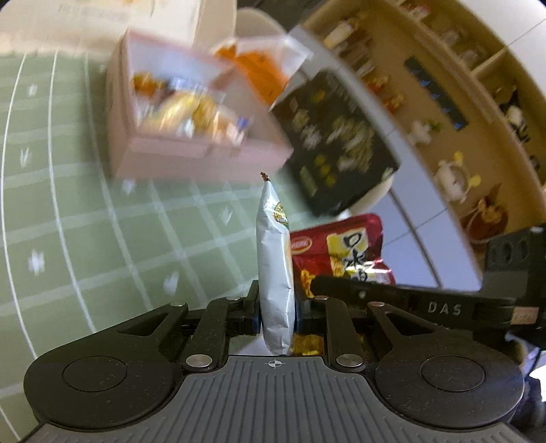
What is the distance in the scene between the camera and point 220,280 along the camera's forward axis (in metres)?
0.226

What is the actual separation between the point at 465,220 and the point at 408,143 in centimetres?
49.7

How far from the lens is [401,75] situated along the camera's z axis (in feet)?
3.577

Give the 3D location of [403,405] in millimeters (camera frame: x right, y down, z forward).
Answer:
(29, 40, 40)

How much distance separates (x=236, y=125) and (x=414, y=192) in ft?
3.108

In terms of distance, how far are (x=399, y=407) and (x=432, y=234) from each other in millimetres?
1137

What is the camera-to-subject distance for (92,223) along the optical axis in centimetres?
16.3

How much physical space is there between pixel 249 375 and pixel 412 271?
3.851ft

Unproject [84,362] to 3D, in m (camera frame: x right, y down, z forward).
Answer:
(-0.052, 0.038, 0.048)

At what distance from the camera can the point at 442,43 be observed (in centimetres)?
75.0

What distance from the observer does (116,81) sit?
7.50 inches

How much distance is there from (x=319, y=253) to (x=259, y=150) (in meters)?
0.149

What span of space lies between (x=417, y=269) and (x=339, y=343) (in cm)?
114.8

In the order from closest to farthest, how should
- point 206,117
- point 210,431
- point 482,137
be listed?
point 210,431 < point 206,117 < point 482,137

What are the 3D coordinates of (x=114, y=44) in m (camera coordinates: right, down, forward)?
(-0.228, -0.258, 0.239)

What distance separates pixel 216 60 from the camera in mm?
324

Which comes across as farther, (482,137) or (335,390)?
(482,137)

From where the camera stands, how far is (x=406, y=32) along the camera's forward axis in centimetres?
99.2

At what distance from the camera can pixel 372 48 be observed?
44.35 inches

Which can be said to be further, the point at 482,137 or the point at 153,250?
the point at 482,137

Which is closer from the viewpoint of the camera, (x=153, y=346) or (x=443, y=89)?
(x=153, y=346)

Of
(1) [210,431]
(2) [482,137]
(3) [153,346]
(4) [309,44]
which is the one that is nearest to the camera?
(1) [210,431]

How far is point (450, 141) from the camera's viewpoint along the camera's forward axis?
101.2 cm
